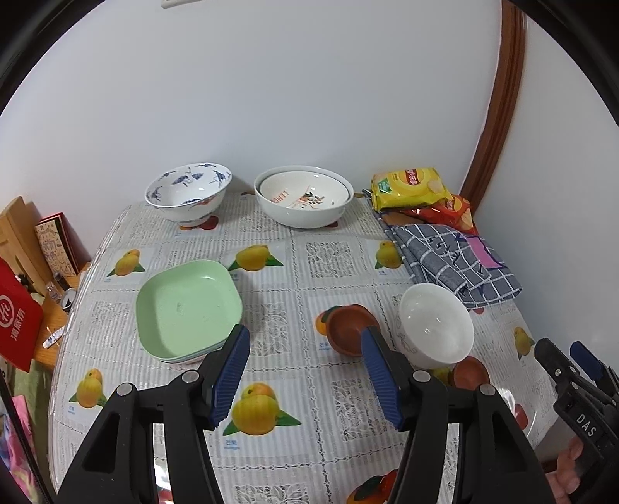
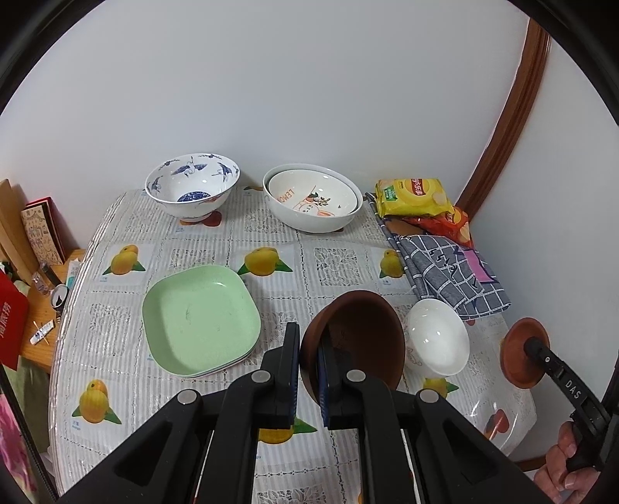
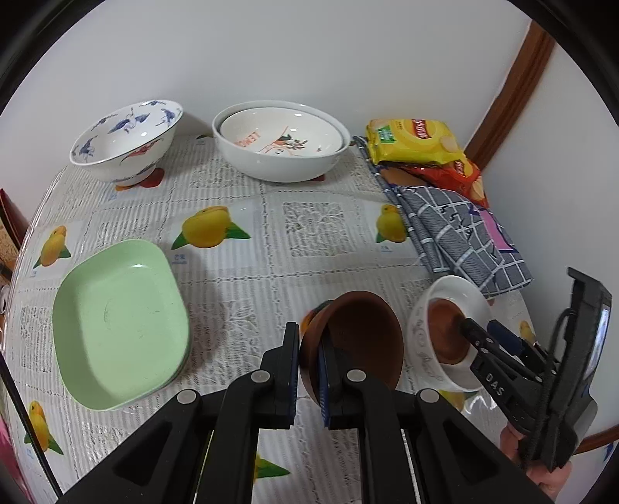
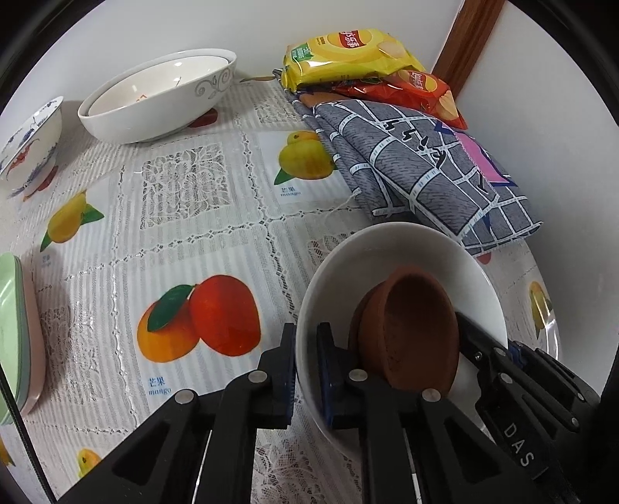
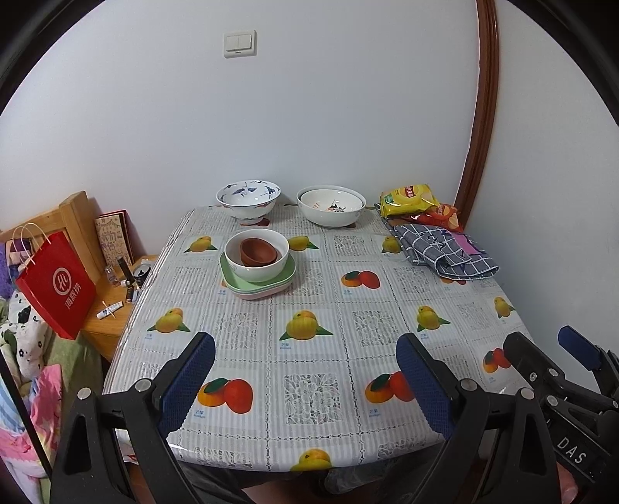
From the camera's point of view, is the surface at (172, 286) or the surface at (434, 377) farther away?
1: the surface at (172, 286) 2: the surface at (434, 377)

1

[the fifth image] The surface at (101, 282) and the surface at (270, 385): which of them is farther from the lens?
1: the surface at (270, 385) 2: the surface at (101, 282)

2

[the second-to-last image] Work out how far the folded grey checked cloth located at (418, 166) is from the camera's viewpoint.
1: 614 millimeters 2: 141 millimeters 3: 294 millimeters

2

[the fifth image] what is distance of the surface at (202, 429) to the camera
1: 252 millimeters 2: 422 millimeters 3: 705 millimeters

1

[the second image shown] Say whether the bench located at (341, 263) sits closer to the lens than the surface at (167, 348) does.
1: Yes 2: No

2

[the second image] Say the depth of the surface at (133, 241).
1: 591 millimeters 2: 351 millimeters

2

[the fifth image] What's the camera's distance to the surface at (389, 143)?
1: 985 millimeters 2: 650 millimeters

2

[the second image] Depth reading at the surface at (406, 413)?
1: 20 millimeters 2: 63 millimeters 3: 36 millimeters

2

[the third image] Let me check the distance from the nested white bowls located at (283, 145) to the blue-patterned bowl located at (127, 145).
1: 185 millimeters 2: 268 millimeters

2

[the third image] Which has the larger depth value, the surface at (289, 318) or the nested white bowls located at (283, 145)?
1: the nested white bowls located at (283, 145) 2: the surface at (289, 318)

1

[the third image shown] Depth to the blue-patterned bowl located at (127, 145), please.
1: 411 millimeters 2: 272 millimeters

2

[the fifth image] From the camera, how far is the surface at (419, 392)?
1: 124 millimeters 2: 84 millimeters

2

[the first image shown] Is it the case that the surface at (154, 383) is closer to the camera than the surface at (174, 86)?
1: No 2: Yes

2

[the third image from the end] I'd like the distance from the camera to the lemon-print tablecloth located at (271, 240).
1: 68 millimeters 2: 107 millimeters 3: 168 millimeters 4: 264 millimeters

4

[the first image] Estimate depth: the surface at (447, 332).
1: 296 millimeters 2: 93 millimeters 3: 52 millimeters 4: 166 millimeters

1

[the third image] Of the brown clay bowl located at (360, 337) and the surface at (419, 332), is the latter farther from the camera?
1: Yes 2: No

1

